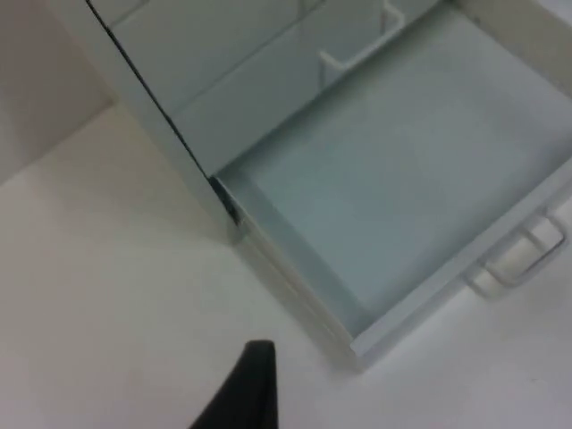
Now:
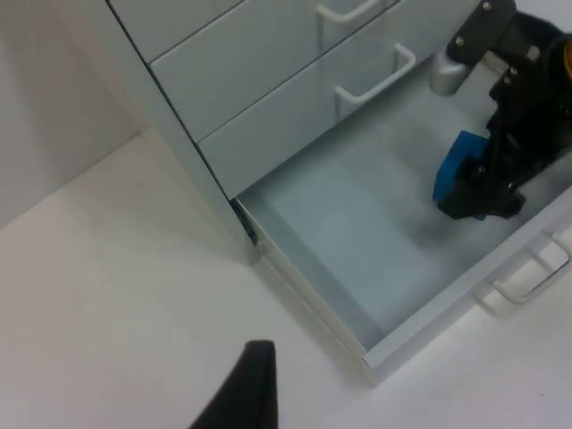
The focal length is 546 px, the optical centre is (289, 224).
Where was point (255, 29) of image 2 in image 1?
out of view
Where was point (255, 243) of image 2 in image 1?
[237, 223]
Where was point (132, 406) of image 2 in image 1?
[109, 394]
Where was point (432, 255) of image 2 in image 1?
[422, 234]
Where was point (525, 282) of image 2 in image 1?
[518, 262]
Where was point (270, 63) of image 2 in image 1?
[247, 29]
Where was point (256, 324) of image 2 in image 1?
[238, 308]
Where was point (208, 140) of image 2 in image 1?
[182, 114]
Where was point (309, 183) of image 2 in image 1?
[293, 159]
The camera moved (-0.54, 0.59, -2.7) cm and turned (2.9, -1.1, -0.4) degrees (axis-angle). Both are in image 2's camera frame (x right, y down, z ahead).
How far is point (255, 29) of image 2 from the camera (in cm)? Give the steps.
Same point in image 1: out of view, so can't triangulate
Depth by eye ≈ 37.0 cm
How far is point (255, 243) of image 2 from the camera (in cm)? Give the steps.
Same point in image 1: (237, 223)
Lens distortion: small
Without the rotation = (237, 223) rotated by (-2.9, 1.1, 0.4) degrees = (247, 250)
Disparity in x = 247 − 255 = -8 px, too small to triangulate
Depth by eye ≈ 52.5 cm
